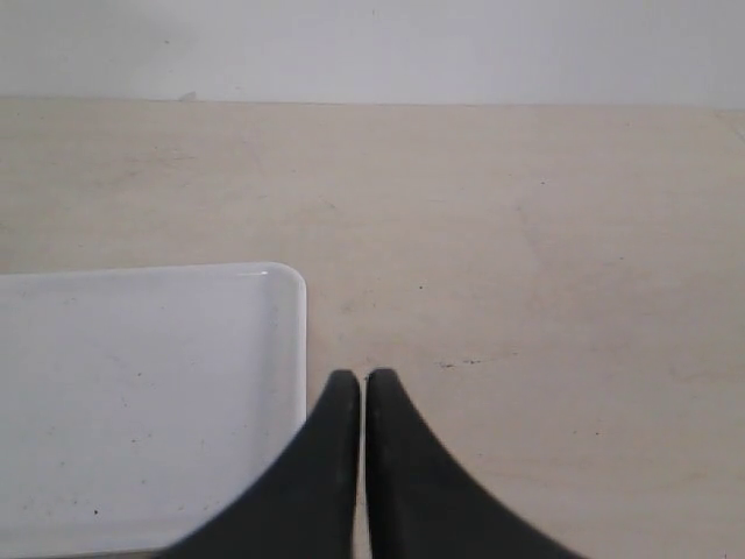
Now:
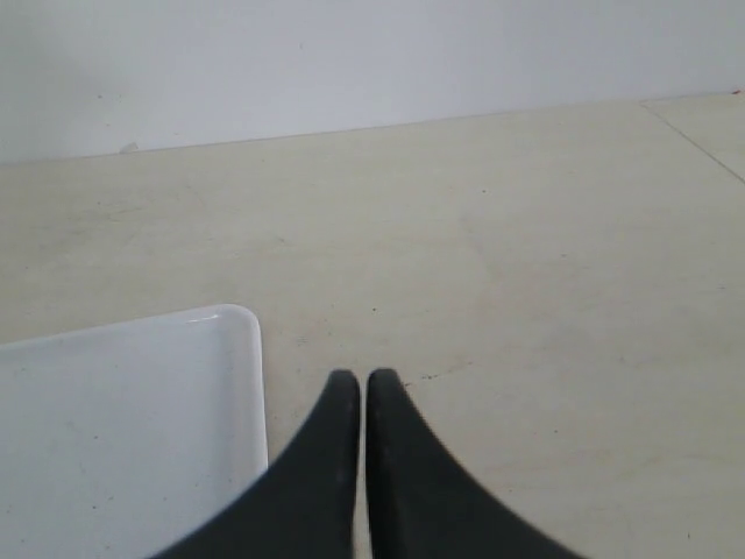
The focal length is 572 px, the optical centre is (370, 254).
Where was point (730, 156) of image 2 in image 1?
out of view
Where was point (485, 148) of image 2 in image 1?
[547, 139]
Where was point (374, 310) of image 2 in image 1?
[420, 287]
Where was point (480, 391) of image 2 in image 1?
[522, 383]
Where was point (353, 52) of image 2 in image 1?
[425, 25]
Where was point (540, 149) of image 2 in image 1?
[604, 147]
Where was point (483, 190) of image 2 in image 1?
[542, 181]
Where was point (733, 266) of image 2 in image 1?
out of view
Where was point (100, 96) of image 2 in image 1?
[167, 40]
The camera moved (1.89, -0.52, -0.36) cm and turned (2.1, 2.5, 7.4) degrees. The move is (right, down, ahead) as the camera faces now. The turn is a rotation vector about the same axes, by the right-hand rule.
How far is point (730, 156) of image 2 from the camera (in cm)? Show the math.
In image 1: out of view, so can't triangulate
Depth: about 54.7 cm
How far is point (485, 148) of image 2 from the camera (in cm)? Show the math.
In image 1: (547, 139)
Lens distortion: small
With the camera's turn undone = (547, 139) rotated by (-2.1, -2.5, -7.4) degrees = (504, 142)
Disparity in x = 504 - 485 = 19 px
Pixels from centre = 504 - 370 = 134 px
Depth = (focal length * move right - pixels from centre * move ahead) / disparity = (572 * 1.89 - 134 * (-0.36)) / 19 = (1081.08 - (-48.24)) / 19 = 1129.32 / 19 = 59.4 cm
